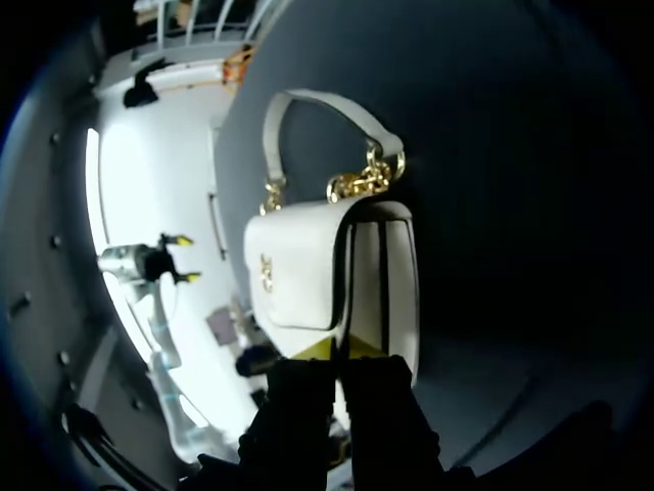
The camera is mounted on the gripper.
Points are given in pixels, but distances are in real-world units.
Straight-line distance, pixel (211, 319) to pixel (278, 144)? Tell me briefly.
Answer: Straight-line distance, pixel (211, 319) to pixel (278, 144): 332.4 centimeters.
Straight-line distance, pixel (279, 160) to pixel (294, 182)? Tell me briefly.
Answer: Straight-line distance, pixel (279, 160) to pixel (294, 182): 4.0 centimeters.
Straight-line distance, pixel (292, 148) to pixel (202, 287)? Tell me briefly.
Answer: Straight-line distance, pixel (292, 148) to pixel (202, 287): 311.6 centimeters.
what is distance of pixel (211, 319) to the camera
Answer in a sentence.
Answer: From where the picture was taken, pixel (211, 319) is about 277.8 centimeters away.
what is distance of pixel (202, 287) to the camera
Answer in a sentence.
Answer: Seen from the camera, pixel (202, 287) lies at a depth of 264.3 centimeters.
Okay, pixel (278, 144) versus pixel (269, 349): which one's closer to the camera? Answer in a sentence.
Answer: Of pixel (269, 349) and pixel (278, 144), the one nearer the lens is pixel (278, 144).
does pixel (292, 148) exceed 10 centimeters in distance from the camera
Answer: Yes
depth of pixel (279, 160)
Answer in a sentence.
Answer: In this image, the depth of pixel (279, 160) is roughly 22.6 centimeters.
